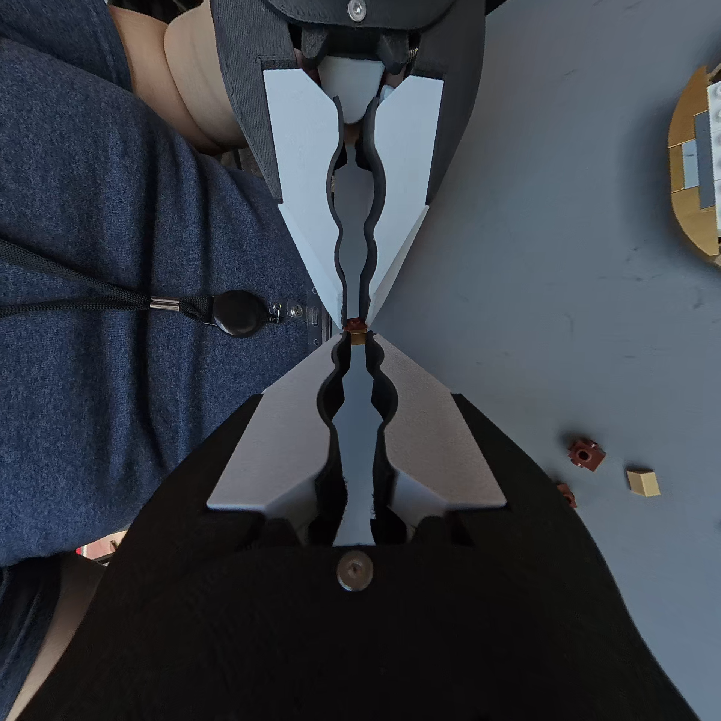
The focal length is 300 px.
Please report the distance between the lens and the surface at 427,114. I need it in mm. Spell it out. One hundred thirteen millimetres
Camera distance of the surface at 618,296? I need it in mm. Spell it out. One hundred twenty-four millimetres
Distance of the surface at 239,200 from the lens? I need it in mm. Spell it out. Two hundred thirty millimetres
